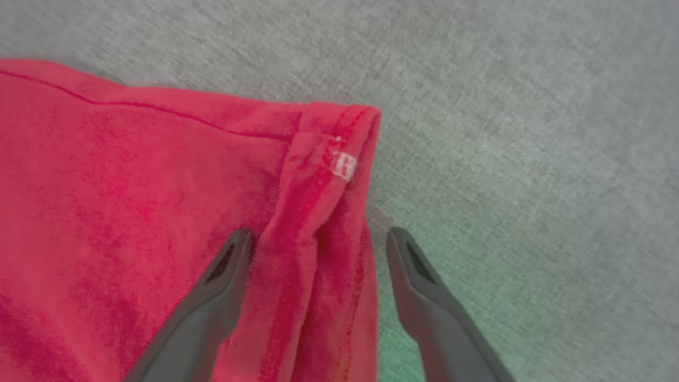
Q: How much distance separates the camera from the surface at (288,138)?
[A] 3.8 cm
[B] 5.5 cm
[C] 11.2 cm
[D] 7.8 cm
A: [C] 11.2 cm
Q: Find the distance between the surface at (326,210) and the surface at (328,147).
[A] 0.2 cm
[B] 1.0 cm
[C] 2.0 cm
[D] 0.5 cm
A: [C] 2.0 cm
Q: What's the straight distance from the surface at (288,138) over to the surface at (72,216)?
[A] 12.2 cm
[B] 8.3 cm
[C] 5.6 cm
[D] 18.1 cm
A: [B] 8.3 cm
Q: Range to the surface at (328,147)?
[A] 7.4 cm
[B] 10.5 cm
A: [B] 10.5 cm
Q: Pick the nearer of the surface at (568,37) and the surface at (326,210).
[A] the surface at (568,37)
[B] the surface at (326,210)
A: [B] the surface at (326,210)
